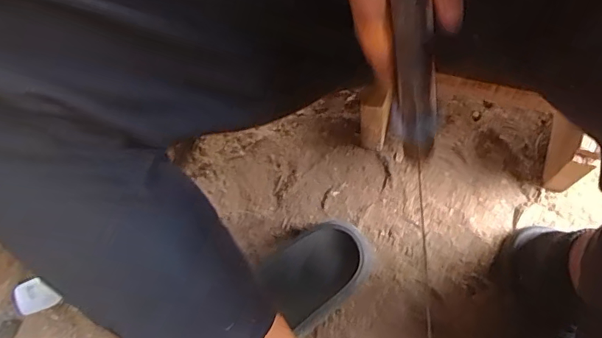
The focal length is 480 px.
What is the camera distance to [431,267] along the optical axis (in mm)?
502

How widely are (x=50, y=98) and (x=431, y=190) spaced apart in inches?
14.83

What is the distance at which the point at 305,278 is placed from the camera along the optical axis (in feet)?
1.598

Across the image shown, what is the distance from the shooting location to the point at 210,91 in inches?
14.35

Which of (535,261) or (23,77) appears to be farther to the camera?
(535,261)

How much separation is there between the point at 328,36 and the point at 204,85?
106 millimetres

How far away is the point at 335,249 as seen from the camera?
486 millimetres

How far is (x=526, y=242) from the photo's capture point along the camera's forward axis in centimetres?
48.1

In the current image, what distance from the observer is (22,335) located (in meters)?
0.552

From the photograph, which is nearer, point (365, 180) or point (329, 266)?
point (329, 266)

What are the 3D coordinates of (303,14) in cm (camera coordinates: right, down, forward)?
(0.3, -12.2, 37.9)

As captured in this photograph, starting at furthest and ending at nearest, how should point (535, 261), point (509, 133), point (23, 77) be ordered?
1. point (509, 133)
2. point (535, 261)
3. point (23, 77)

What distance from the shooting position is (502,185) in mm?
519

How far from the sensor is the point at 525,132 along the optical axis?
53.1 cm

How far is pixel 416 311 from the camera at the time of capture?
48.8 cm

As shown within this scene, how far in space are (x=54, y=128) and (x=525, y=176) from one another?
450mm

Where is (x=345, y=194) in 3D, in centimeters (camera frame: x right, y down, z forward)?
(5.3, 2.8, 54.0)

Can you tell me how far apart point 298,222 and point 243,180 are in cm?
8.4

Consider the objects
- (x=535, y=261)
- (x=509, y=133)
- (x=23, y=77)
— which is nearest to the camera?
(x=23, y=77)

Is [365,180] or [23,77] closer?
[23,77]

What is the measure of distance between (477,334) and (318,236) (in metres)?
0.185

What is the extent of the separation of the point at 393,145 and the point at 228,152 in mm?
195

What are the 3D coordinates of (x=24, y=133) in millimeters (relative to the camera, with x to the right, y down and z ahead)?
(-176, -23, 326)
